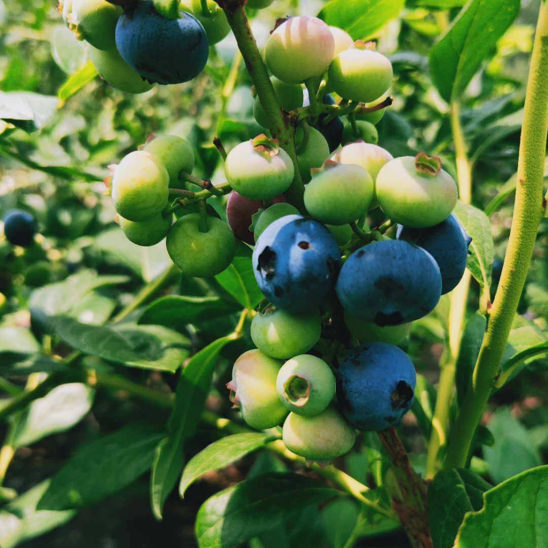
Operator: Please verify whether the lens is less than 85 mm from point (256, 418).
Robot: Nope
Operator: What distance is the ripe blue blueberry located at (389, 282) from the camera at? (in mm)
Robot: 117 mm
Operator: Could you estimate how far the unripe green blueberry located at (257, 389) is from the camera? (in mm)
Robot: 131 mm
